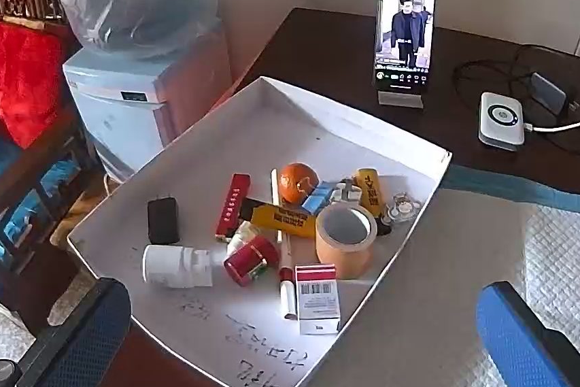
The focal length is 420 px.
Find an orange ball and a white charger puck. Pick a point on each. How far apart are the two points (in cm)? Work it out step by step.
Orange ball: at (297, 182), depth ≈ 39.9 cm
White charger puck: at (501, 121), depth ≈ 48.7 cm
Offset across the image ≈ 26.7 cm
Depth offset = 48.7 − 39.9 = 8.8 cm
Total distance = √(offset across the image² + depth offset²) = √(26.7² + 8.8²) = 28.1 cm
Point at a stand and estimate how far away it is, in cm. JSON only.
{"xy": [400, 98], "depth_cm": 52.0}
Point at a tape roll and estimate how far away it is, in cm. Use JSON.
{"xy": [344, 240], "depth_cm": 34.2}
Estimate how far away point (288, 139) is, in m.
0.488
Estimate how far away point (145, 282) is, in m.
0.359
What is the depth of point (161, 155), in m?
0.422
